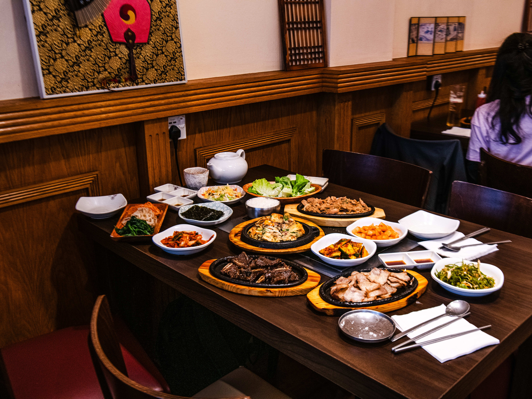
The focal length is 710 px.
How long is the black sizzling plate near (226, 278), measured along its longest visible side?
roughly 0.23 m
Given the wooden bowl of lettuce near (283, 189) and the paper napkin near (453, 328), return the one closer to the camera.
the paper napkin
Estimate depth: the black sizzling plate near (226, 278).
roughly 1.63 m
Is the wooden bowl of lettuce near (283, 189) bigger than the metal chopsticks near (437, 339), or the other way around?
the wooden bowl of lettuce
